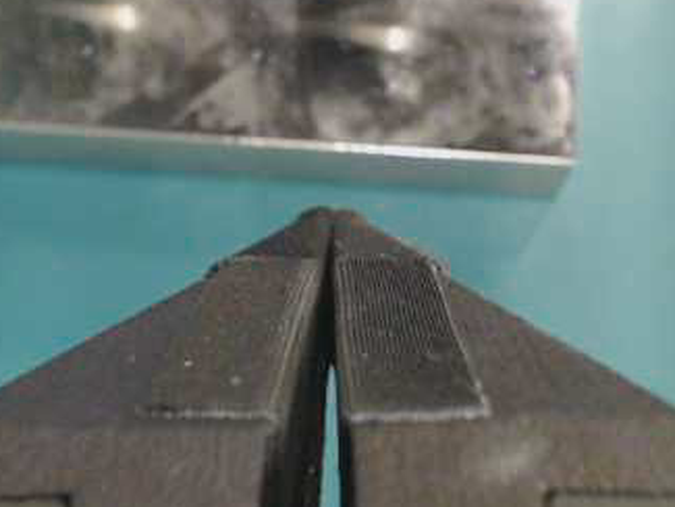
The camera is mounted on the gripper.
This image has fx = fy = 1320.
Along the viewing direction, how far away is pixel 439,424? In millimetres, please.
Looks like 85 millimetres.
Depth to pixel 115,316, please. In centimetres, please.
I'd estimate 30.9 centimetres.
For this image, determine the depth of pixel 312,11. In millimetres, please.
I'd say 308 millimetres.
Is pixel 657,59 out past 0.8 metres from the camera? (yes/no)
no
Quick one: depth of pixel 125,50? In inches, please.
12.0 inches or so.
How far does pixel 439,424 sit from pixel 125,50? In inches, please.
About 9.2 inches.
